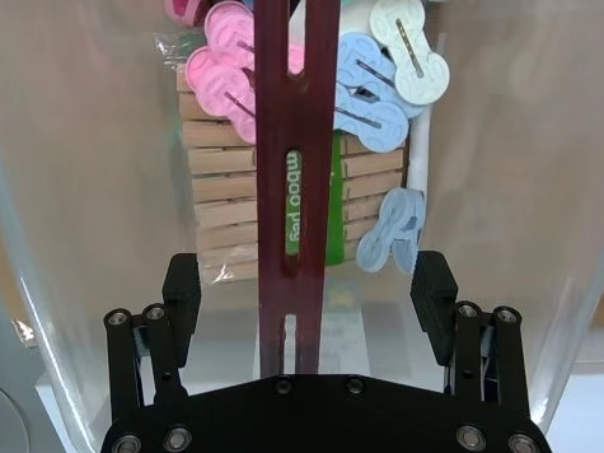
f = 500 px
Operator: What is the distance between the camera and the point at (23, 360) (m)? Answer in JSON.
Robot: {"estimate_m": 1.132}
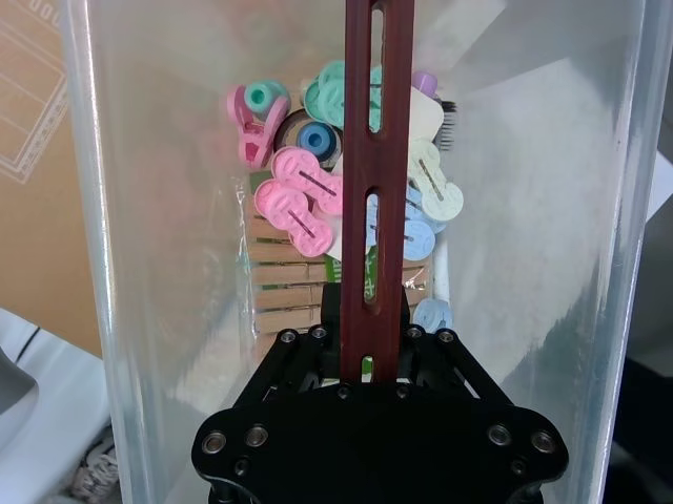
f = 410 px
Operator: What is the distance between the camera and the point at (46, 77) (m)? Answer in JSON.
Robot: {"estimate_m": 0.363}
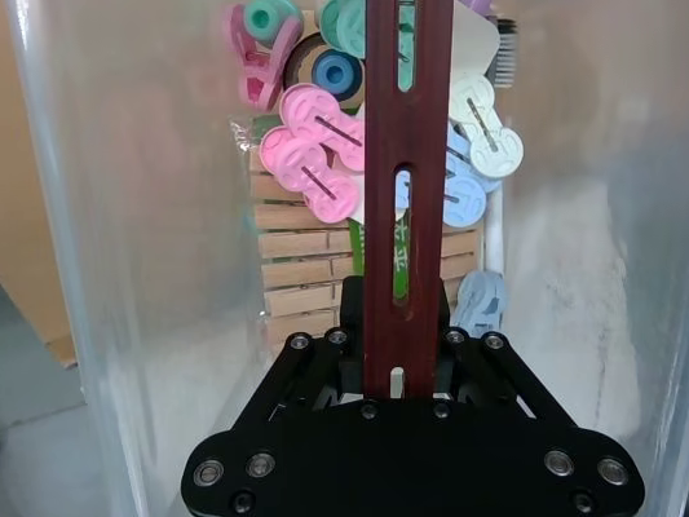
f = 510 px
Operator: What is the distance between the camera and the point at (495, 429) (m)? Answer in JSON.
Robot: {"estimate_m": 0.117}
